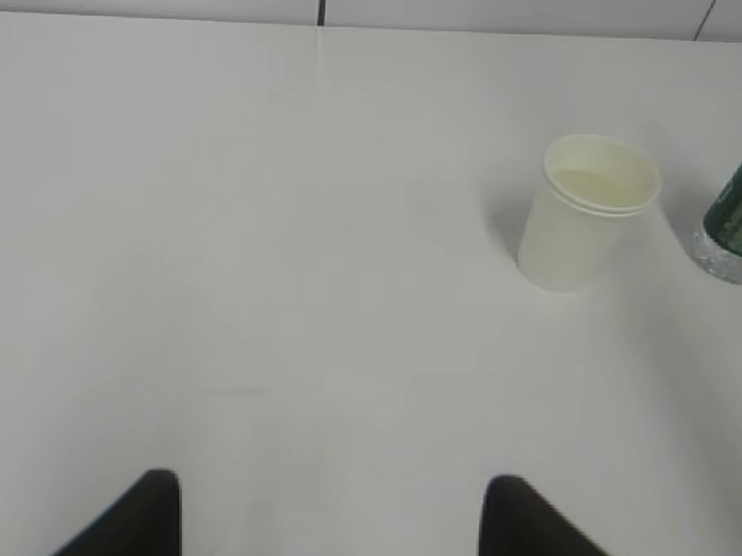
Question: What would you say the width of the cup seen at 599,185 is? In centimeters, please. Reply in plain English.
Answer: The cup seen at 599,185 is approximately 5.8 cm in width.

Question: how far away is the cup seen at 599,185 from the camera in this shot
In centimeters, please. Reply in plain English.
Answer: Seen from the camera, the cup seen at 599,185 lies at a depth of 45.6 cm.

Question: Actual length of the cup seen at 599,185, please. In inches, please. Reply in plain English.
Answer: The overall length of the cup seen at 599,185 works out to 3.9 in.

